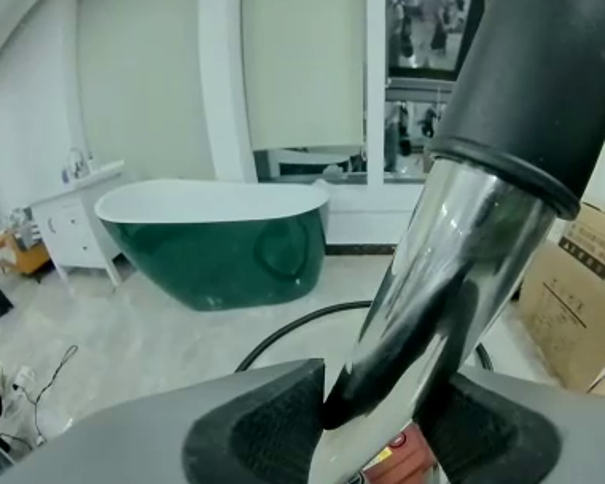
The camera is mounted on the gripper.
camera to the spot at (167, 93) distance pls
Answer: 1.516 m from the camera.
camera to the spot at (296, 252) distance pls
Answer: 1.169 m from the camera.
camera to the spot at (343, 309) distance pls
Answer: 1.174 m from the camera.
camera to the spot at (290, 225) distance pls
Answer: 1.070 m from the camera.
